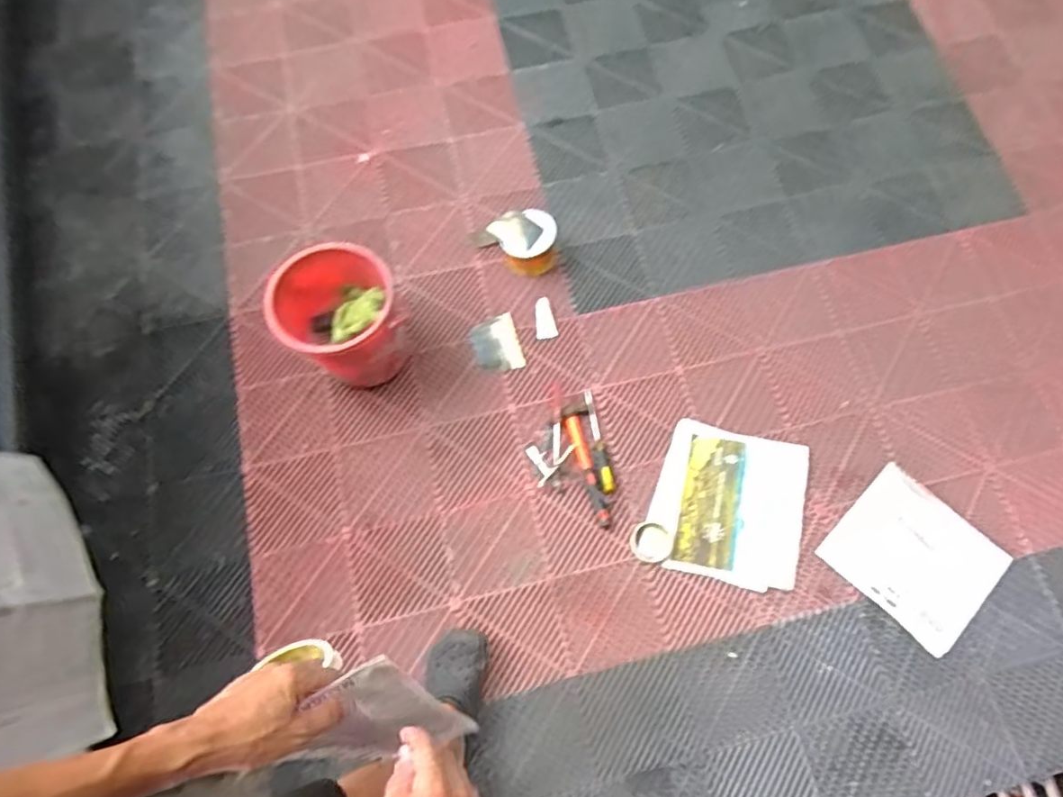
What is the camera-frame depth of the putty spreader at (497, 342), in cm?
146.1
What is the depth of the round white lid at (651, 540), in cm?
129.0
